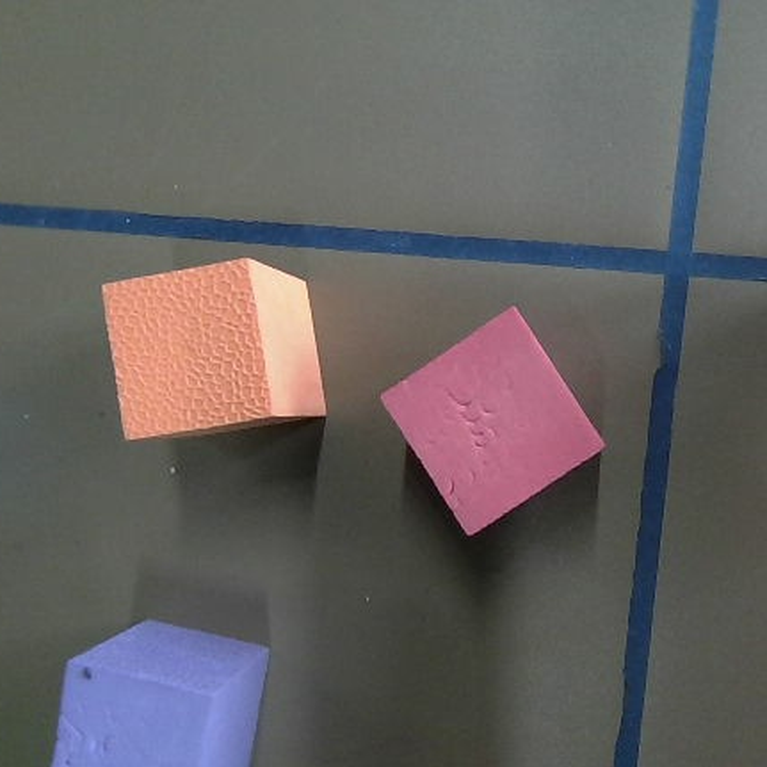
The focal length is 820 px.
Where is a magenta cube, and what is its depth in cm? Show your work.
Position in the image: (492, 419)
Opposite edges: (445, 350), (539, 494)
Size in the image = √((539 − 445)² + (494 − 350)²) = 172 px
Actual size ≈ 6.2 cm
Depth = focal length × actual size / size in the image = 820 × 6.2 / 172 = 29.6 cm
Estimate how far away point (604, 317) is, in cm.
34.8
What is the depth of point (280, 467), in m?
0.367
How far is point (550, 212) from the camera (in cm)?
34.9
